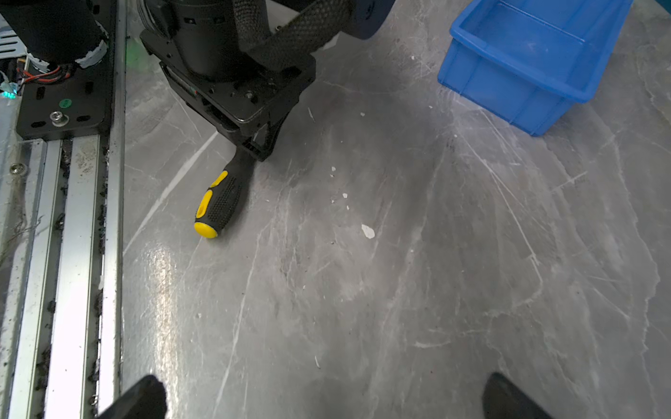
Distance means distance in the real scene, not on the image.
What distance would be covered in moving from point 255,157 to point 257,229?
0.193ft

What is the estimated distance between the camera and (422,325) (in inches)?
9.47

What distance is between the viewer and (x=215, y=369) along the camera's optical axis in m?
0.209

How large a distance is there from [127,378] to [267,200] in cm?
15.2

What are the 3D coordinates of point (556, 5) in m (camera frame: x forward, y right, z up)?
(0.388, 0.255, 0.222)

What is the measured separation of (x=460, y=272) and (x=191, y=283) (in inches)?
8.20

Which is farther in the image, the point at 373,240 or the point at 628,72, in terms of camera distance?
the point at 628,72

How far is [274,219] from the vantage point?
263mm

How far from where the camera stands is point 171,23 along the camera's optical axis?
150mm

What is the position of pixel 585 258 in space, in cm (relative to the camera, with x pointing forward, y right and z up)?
(28.4, 20.8, -3.8)

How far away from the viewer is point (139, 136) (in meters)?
0.282

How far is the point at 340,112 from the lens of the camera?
32.5 cm

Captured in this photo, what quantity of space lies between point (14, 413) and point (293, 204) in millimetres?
218

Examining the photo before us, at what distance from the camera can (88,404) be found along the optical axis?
0.192 m

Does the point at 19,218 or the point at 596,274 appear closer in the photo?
the point at 19,218

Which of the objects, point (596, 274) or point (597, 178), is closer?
point (596, 274)

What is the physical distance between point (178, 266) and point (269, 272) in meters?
0.069

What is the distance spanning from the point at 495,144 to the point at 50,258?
0.395m

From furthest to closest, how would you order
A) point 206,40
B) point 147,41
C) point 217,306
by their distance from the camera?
point 217,306 → point 147,41 → point 206,40

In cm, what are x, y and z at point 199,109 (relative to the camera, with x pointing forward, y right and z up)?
(20.1, -8.8, 6.1)

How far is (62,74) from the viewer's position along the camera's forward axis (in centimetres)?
27.7

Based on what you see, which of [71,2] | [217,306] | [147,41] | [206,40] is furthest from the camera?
[71,2]

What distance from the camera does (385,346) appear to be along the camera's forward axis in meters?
0.231
